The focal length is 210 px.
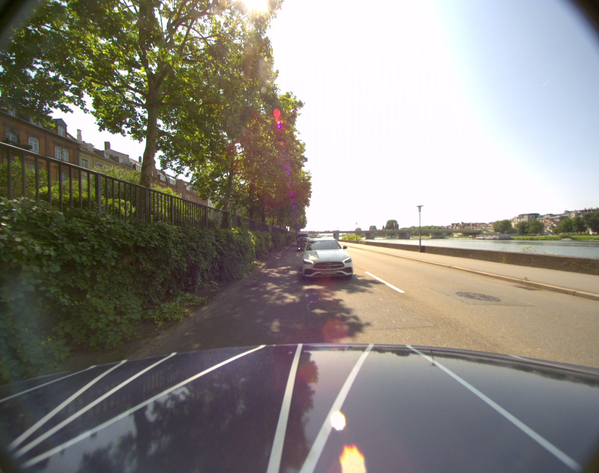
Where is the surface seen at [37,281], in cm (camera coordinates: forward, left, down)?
(236, 296, 48)

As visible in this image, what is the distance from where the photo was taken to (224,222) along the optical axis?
9.35 m

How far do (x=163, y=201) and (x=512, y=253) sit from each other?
53.6 ft

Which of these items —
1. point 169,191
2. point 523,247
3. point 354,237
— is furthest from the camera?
point 169,191

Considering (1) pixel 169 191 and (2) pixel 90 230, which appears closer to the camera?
(2) pixel 90 230

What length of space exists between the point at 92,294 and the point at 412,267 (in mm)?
12045

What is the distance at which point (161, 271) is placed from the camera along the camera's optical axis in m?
4.23

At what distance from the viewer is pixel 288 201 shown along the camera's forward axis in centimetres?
3148

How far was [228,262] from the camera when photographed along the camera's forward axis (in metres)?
7.61

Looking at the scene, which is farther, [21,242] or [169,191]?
[169,191]

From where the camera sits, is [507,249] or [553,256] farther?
[507,249]

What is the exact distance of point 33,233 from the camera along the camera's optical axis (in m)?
2.40

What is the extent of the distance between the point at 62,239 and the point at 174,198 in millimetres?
53144

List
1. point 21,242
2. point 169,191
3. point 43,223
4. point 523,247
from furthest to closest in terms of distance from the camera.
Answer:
point 169,191
point 523,247
point 43,223
point 21,242

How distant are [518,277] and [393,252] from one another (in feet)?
38.0

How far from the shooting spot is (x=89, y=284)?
3038mm

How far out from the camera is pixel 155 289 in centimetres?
400

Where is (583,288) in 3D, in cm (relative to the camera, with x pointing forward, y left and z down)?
(624, -840, 147)

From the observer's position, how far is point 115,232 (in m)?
3.43

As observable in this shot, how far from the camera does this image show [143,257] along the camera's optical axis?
3.88m

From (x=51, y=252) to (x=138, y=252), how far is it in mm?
1062

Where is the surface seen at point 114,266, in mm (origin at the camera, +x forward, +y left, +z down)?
(3401, 3018, 444)

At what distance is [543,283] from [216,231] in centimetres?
1155
